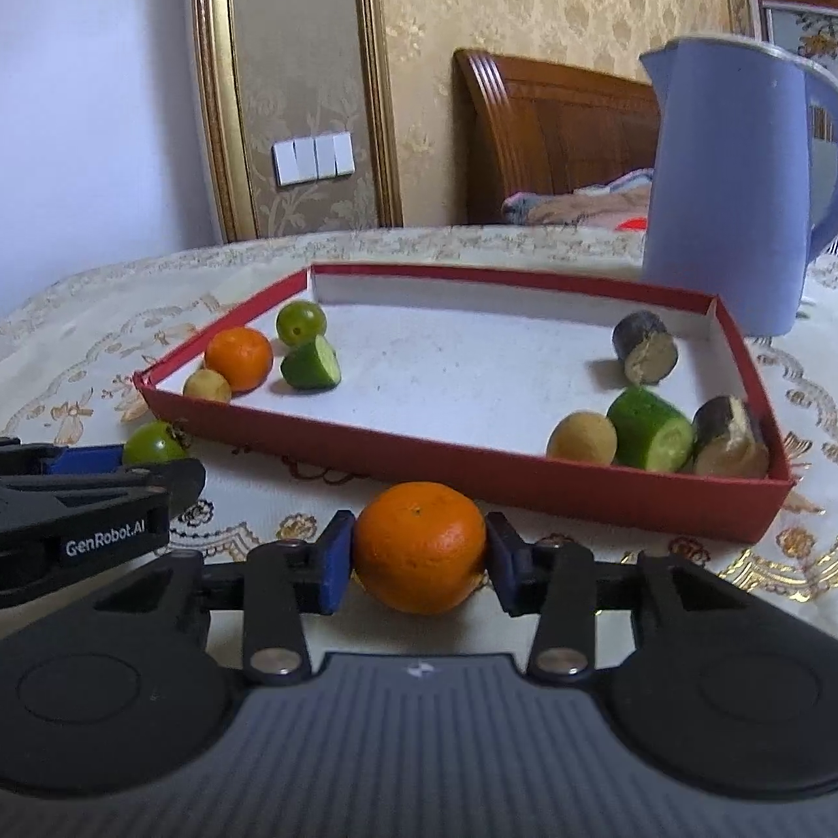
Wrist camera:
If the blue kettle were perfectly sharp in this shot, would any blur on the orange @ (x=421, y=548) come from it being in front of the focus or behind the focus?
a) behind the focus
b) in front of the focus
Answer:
b)
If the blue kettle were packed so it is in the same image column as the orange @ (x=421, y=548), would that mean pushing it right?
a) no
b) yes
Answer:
a)
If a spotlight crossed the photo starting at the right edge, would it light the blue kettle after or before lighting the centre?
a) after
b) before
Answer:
b)
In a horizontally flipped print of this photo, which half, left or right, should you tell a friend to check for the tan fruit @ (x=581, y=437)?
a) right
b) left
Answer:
b)
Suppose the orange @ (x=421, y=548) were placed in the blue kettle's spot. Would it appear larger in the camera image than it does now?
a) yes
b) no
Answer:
b)
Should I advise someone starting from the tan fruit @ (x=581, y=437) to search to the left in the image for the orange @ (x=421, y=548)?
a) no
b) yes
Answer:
b)
